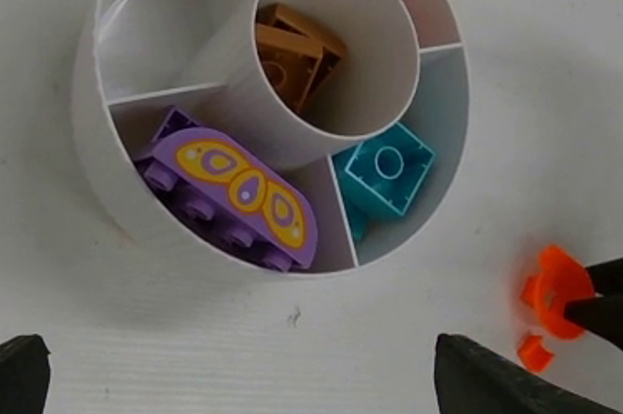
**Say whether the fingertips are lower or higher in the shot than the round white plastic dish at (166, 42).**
lower

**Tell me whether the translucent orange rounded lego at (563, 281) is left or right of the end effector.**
right

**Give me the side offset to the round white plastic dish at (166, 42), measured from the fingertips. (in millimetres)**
left: 37 mm

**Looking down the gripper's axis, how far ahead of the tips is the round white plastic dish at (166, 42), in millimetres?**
190 mm

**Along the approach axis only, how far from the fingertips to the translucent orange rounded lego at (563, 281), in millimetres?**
153 mm

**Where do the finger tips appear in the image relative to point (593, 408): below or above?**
above

